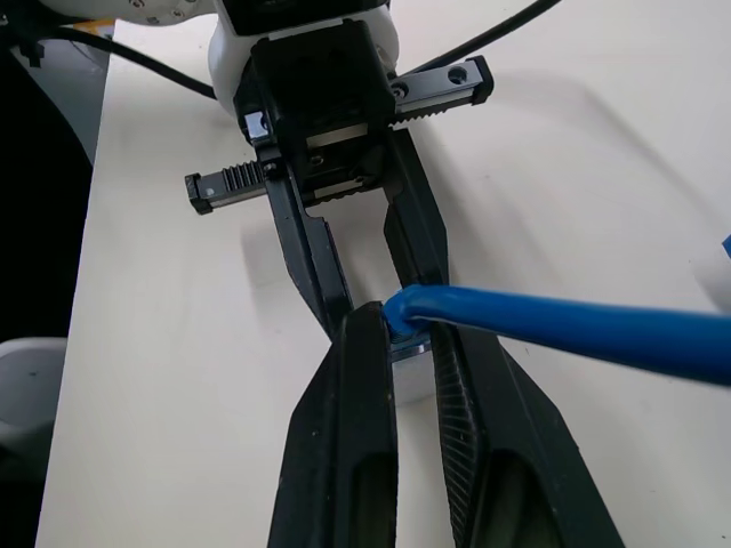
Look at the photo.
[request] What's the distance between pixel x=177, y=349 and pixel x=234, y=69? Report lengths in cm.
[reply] I'd say 11.2 cm.
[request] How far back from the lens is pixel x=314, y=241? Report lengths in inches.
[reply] Maybe 5.0 in.
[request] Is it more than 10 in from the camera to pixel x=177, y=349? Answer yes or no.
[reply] No.
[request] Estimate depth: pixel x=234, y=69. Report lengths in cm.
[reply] Looks like 13.9 cm.
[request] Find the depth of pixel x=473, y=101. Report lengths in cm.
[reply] Approximately 14.4 cm.
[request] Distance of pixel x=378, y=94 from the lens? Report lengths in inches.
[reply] The depth is 5.0 in.
